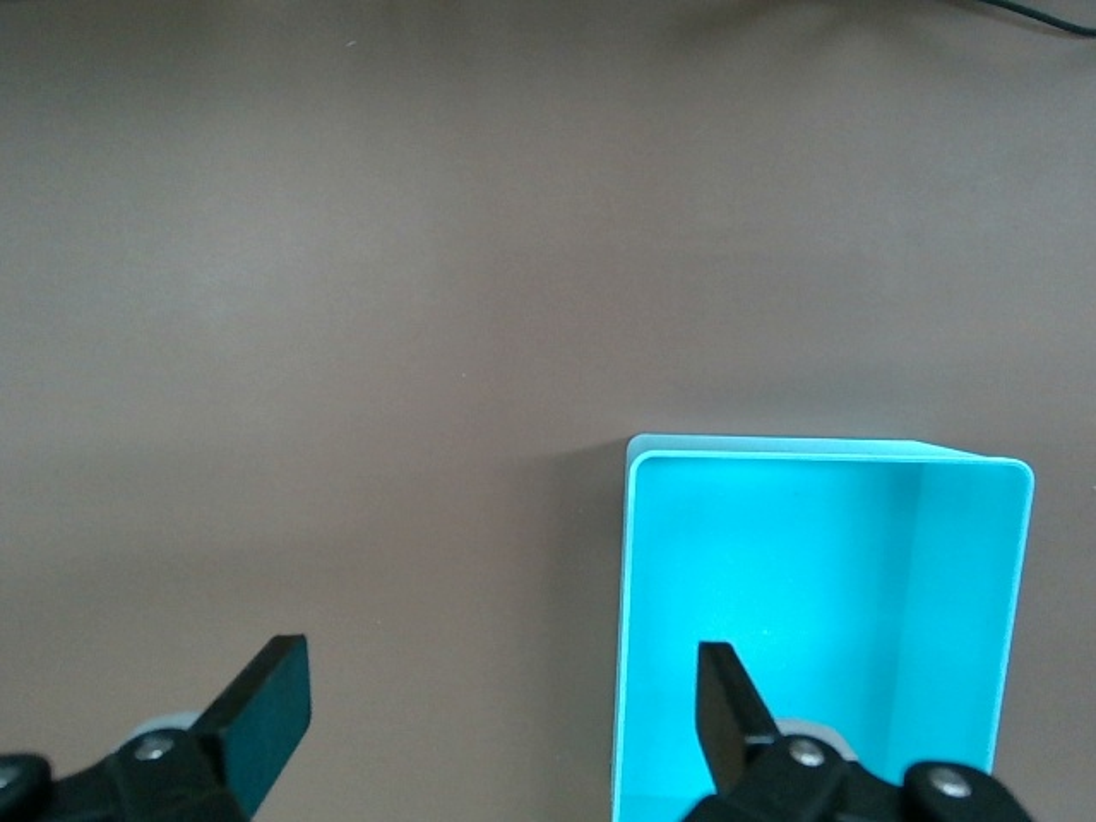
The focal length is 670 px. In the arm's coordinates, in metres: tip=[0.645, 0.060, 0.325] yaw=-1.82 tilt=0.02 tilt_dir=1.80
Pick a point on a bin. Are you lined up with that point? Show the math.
Bin: pixel (822, 454)
Spot straight below the gripper: (542, 438)
Offset right in the picture ≈ 0.170 m
Offset up in the picture ≈ 0.003 m
Picture right, in the arm's axes = (cos(yaw), sin(yaw)) = (cos(-1.82), sin(-1.82)) = (-0.247, -0.969)
Picture up, in the arm's axes = (-sin(yaw), cos(yaw)) = (0.969, -0.247)
Move = offset right × picture right + offset up × picture up = 0.170 × (-0.247, -0.969) + 0.003 × (0.969, -0.247) = (-0.039, -0.165) m
Target = tip + move = (0.645, 0.060) + (-0.039, -0.165) = (0.606, -0.105) m
Distance to move = √((-0.039)² + (-0.165)²) = 0.170 m
Lined up (within 0.02 m)? 0.170 ≥ 0.02, so no
